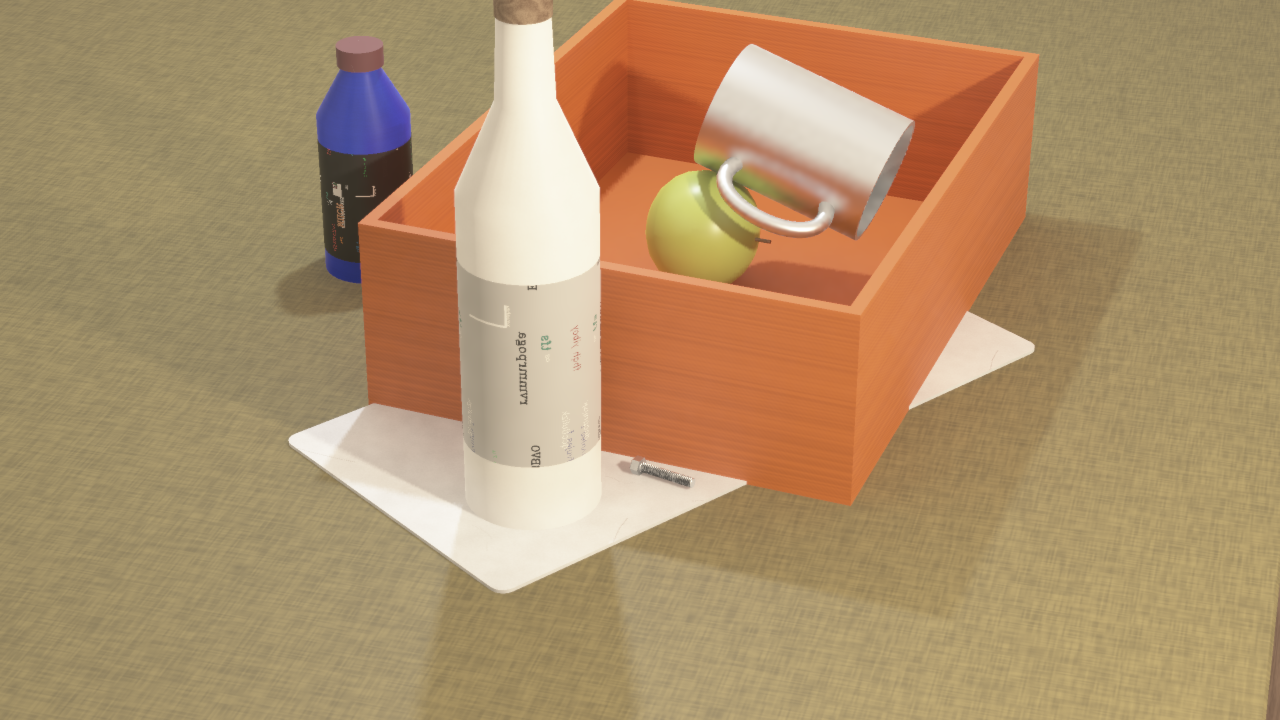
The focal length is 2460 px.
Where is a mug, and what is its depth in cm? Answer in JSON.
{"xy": [800, 146], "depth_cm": 151.5}
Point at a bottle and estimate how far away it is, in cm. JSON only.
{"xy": [529, 294], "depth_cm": 127.4}
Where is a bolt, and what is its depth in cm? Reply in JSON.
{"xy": [659, 472], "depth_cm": 138.6}
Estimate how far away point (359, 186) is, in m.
1.572
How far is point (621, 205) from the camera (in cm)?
170.4
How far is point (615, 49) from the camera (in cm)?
172.2
